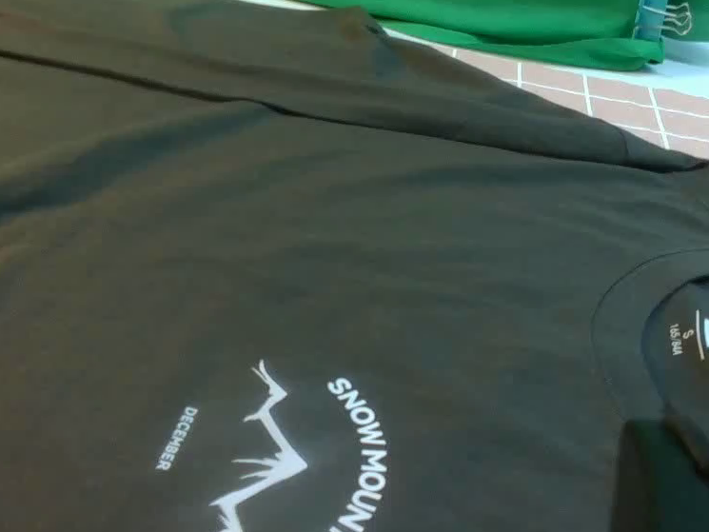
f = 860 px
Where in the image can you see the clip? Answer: x=658, y=22
